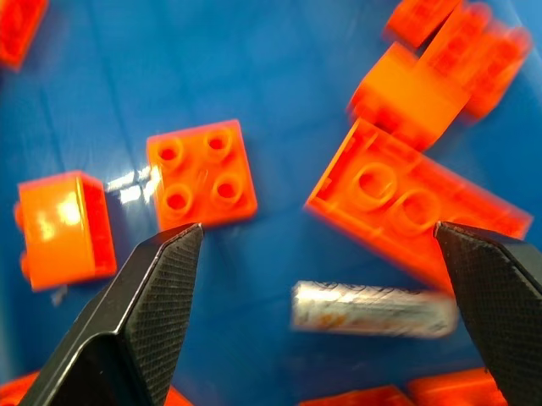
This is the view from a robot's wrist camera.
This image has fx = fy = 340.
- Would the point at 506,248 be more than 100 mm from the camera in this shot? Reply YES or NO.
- NO
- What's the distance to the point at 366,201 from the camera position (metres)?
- The depth is 0.103 m.
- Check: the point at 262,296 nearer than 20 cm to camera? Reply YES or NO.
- YES
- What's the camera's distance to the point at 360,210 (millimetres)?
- It's roughly 104 mm from the lens.
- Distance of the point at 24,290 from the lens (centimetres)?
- It's 10.9 cm away.
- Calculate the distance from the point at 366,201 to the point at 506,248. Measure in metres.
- Straight line: 0.039 m.
